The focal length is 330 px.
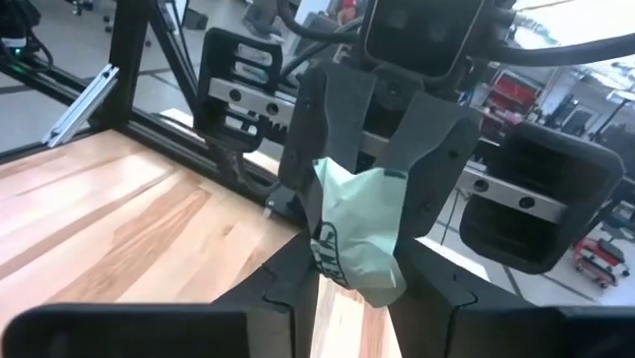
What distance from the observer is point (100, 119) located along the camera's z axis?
1.748 ft

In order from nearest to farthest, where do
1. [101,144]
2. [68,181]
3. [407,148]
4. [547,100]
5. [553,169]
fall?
1. [407,148]
2. [553,169]
3. [68,181]
4. [101,144]
5. [547,100]

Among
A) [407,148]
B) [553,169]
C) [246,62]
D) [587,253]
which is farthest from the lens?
[587,253]

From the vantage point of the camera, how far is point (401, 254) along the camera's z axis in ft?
0.269

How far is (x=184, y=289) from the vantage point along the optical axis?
0.362 meters

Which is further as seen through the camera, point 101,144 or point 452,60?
point 101,144

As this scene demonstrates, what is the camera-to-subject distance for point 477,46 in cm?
14.7

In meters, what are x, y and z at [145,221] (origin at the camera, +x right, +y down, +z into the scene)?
(-0.220, 0.054, 0.419)

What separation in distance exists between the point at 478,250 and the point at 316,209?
0.106 metres

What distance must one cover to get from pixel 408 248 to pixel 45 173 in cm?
49.5

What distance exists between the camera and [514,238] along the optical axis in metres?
0.158

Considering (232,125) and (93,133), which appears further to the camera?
(93,133)

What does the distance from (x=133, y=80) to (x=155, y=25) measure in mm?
102

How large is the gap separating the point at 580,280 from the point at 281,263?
163.20 inches

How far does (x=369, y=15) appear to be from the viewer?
0.153m

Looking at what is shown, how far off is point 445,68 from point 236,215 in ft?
1.347

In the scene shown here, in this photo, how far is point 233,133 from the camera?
0.592 feet

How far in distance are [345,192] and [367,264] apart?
0.72 inches

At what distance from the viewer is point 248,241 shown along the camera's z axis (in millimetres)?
469

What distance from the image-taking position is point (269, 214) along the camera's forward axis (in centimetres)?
53.9

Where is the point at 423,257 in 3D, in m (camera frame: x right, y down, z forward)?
(0.025, 0.019, 0.079)

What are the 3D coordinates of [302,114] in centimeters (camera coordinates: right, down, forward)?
(-0.6, -2.7, 13.9)

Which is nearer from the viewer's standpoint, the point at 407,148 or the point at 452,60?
the point at 407,148
